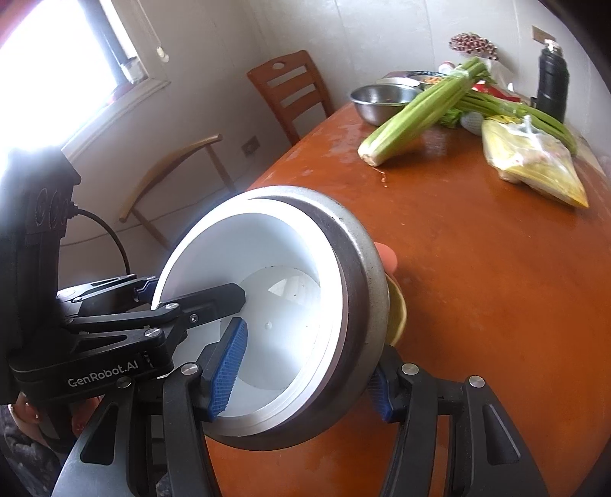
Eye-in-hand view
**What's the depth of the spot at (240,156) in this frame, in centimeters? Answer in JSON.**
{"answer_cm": 109.5}

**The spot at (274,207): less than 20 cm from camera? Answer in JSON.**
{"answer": true}

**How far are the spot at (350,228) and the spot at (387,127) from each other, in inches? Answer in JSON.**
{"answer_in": 11.4}

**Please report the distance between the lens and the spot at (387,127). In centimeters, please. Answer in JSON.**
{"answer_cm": 29.4}

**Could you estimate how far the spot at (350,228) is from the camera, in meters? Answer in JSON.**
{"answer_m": 0.098}

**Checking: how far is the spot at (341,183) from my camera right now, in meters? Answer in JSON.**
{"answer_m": 0.325}

